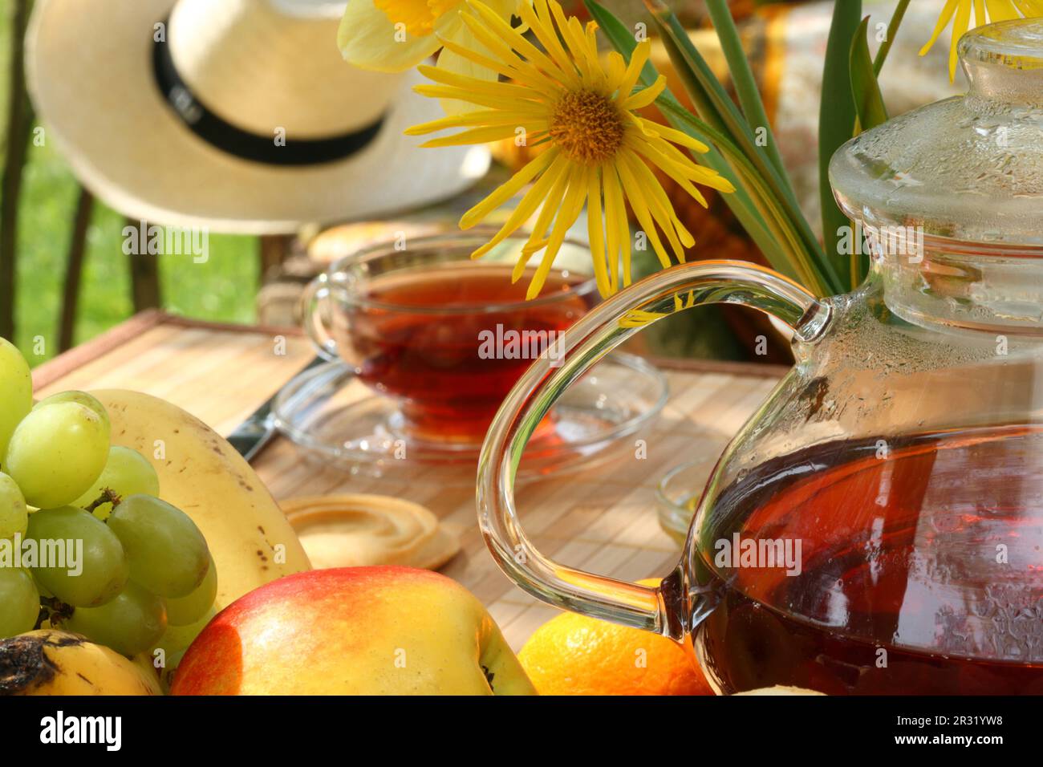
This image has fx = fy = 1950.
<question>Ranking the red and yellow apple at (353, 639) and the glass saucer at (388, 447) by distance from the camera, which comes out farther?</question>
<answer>The glass saucer</answer>
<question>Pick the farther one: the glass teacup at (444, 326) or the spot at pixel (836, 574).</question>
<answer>The glass teacup at (444, 326)</answer>
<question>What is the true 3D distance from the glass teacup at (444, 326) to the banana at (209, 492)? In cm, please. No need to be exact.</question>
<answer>19 centimeters</answer>
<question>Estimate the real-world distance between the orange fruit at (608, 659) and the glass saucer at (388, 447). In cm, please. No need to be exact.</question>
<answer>24 centimeters</answer>
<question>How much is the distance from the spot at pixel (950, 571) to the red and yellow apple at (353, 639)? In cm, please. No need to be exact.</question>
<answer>14 centimeters</answer>
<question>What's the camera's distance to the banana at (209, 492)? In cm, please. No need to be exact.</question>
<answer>53 centimeters</answer>
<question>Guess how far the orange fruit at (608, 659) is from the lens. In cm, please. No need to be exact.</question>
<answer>49 centimeters</answer>
